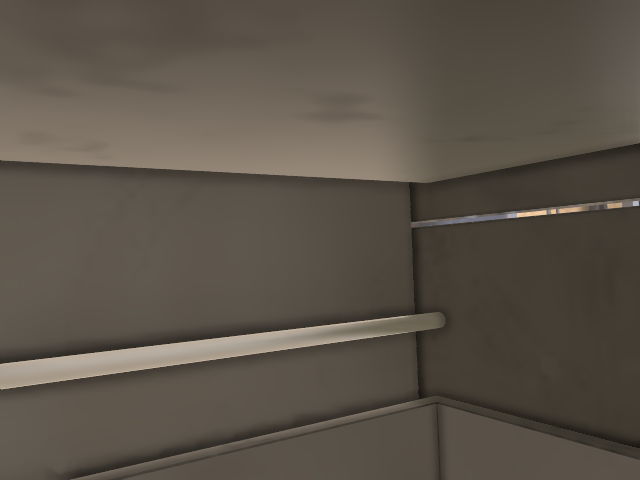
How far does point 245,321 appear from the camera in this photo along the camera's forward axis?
30.2 cm

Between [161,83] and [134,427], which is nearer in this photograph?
[161,83]

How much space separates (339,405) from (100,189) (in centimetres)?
18.1

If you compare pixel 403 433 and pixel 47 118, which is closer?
pixel 47 118

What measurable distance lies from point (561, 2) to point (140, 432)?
25.2 cm

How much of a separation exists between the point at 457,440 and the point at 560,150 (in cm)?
17.5

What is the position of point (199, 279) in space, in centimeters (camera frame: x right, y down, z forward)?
(-6.2, 2.0, 28.9)

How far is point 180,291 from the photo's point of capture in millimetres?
283

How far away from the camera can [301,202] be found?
1.065 ft

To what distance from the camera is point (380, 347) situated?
1.151 ft

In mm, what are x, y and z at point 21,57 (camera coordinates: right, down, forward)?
(-63, -39, 118)

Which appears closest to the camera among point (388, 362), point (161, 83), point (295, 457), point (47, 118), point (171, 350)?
point (161, 83)

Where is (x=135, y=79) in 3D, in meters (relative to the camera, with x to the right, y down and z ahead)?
(-0.045, -0.039, 0.135)

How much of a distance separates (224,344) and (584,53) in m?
0.20

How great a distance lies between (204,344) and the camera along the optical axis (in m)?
0.26

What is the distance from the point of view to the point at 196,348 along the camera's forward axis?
0.26m

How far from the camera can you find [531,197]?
294mm

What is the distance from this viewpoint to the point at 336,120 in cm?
18.4

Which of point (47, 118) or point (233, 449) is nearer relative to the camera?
point (47, 118)

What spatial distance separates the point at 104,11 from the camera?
3.86 inches

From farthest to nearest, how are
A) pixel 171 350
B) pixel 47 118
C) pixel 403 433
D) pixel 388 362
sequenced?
pixel 388 362 → pixel 403 433 → pixel 171 350 → pixel 47 118

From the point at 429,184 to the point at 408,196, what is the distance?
0.058 feet
